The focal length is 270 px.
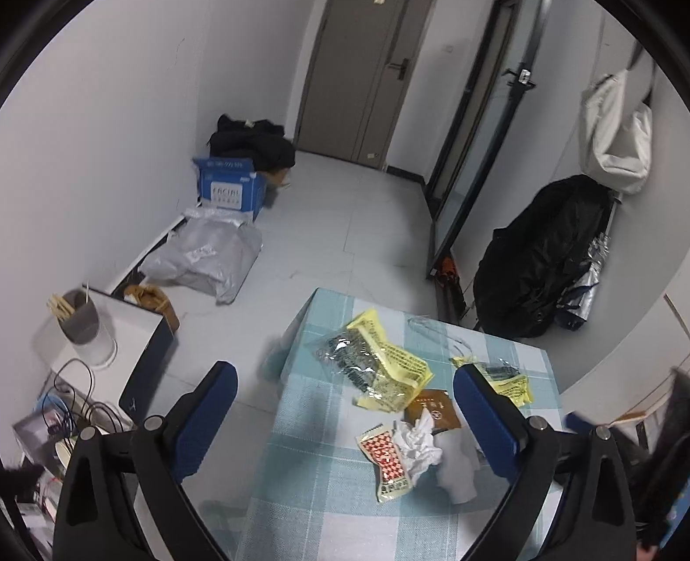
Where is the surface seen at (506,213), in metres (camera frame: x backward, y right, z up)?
(-0.848, 0.593, 0.253)

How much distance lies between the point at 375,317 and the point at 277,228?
991mm

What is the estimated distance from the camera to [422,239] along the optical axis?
1.48 m

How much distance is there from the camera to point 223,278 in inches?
29.82

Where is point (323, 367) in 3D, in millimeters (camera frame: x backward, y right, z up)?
(-291, -24, -97)

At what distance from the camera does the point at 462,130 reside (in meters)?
1.58

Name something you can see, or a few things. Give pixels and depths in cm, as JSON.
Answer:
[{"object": "crumpled tissue", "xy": [416, 445], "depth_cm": 22.1}, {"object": "checked tabletop", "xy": [327, 498], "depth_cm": 18.5}]

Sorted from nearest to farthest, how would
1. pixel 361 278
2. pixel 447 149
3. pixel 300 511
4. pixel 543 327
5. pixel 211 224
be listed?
pixel 300 511 → pixel 543 327 → pixel 211 224 → pixel 361 278 → pixel 447 149

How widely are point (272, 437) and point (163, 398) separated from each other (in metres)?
0.55

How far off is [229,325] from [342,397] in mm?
616

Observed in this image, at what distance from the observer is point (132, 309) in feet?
1.68

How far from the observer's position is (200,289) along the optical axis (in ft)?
2.66

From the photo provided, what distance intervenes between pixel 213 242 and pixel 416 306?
0.80 metres

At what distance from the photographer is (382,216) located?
1.57 meters

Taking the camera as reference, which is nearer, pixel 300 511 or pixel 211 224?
pixel 300 511

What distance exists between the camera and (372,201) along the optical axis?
169.1cm

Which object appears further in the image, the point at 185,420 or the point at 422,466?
the point at 422,466

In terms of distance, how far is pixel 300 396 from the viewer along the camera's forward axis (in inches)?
10.16
